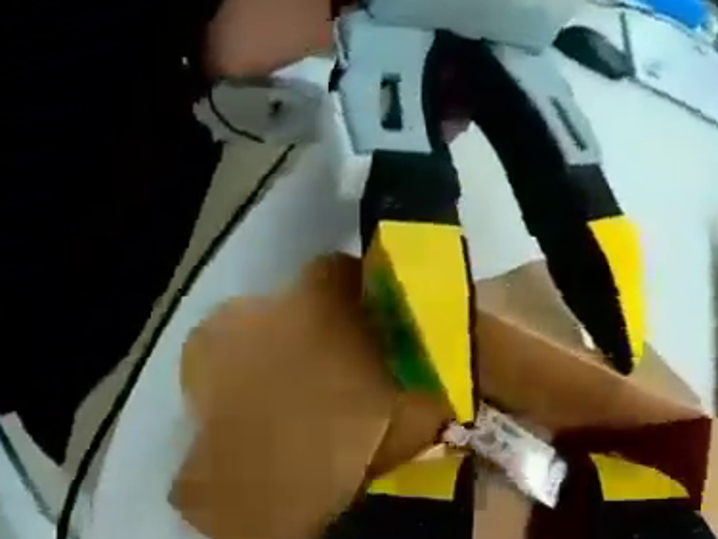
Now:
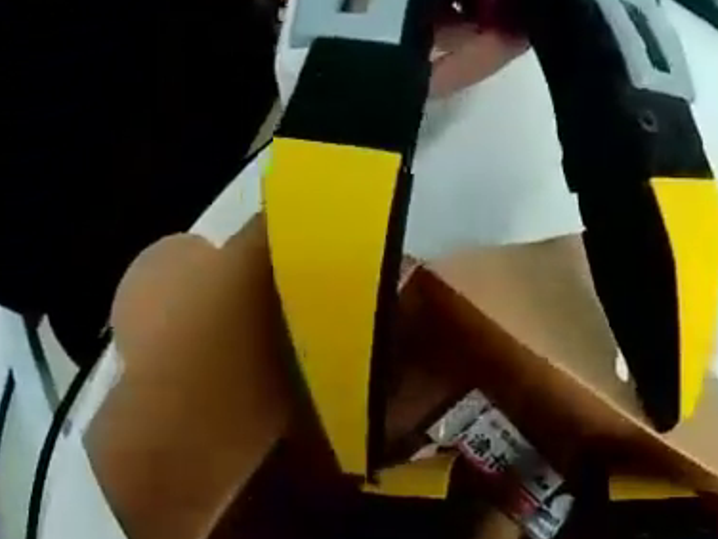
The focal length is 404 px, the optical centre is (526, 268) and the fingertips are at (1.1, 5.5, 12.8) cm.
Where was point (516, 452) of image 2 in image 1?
[515, 437]
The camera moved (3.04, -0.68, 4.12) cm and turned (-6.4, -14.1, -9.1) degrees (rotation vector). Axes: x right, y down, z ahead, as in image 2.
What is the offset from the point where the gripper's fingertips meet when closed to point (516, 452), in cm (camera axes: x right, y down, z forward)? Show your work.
In image 1: (515, 437)
Lens distortion: small
Corrected for the turn = (515, 437) rotated by (6.4, 14.1, 9.1) degrees = (591, 392)
Disparity in x = 591 - 516 = 75 px
Pixels from centre = 591 - 526 = 65 px
Depth = (focal length · move right - pixels from centre · move ahead) / disparity = (404 · 3.04 - 65 · 4.12) / 75 = (1228.16 - 267.8) / 75 = 960.36 / 75 = 12.8 cm
Right of the camera ≈ -0.3 cm
Down from the camera ≈ 6.3 cm
From the fingertips = (right, down, depth) - fingertips = (-0.3, 6.3, 12.8) - (1.1, 5.5, 12.8) = (-1.4, 0.8, 0.0) cm
Would the fingertips close on that exact spot? yes
